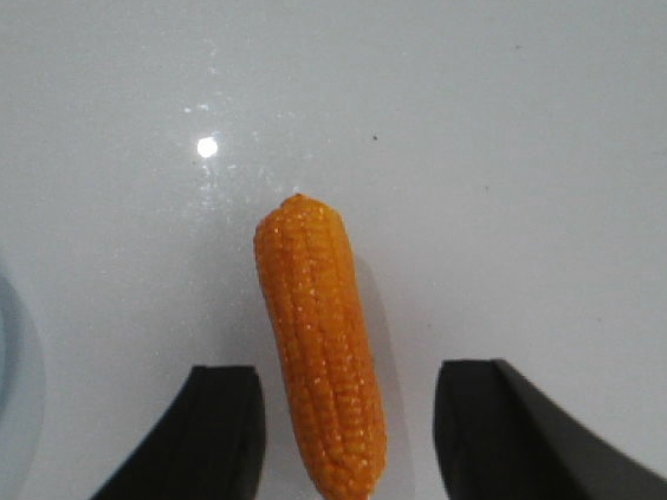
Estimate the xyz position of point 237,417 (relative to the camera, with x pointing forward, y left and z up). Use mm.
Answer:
(96, 16, -27)

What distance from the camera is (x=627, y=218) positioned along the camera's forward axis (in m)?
0.29

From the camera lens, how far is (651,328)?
0.28m

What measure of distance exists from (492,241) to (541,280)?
3.0 cm

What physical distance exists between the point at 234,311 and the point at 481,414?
0.692 feet

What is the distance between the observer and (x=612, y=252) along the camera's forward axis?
0.944 feet

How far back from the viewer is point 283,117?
1.068 feet

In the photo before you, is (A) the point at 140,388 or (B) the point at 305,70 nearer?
(A) the point at 140,388

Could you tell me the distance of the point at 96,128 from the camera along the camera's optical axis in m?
0.33

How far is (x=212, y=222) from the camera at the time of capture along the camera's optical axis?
0.31m

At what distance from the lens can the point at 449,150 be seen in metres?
0.31

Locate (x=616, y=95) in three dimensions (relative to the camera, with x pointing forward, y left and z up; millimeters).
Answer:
(312, -151, 83)

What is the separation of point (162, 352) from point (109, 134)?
13.0cm

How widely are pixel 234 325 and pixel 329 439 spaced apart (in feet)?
0.28

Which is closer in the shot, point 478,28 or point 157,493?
point 157,493

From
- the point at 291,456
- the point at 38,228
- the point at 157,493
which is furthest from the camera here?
the point at 38,228

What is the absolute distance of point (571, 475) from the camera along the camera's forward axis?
7.7 centimetres

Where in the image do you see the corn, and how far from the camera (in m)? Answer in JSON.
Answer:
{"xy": [322, 346], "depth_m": 0.245}
